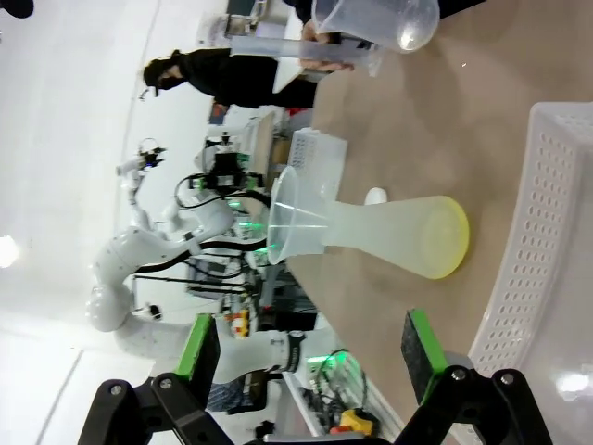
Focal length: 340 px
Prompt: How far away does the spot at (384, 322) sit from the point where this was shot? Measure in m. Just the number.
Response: 0.51

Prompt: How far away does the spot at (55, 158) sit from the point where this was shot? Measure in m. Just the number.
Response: 3.51

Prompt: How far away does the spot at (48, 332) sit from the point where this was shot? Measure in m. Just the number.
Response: 3.22

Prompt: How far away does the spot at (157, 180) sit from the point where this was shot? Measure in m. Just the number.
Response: 4.07

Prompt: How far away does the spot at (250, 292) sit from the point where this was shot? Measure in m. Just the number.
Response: 2.23

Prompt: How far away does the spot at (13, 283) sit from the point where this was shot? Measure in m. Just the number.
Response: 3.50

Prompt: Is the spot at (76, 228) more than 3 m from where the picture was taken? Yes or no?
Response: Yes

